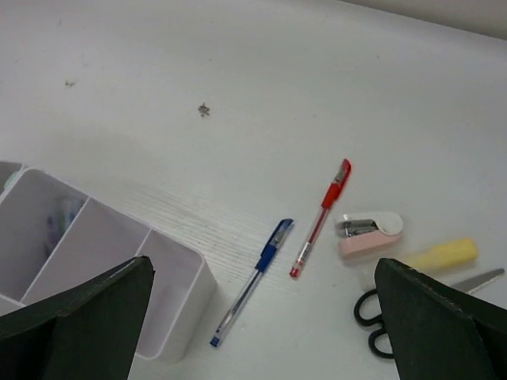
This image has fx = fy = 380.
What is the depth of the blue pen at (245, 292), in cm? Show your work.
Physical size ≈ 14.6 cm
Edges: (214, 346), (288, 219)
Apparent size = √((288 - 214)² + (346 - 219)²) = 147 px
Depth = focal length × physical size / apparent size = 380 × 14.6 / 147 = 37.7 cm
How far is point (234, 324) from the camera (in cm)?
36.3
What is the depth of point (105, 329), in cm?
10.9
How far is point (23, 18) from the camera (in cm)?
57.8
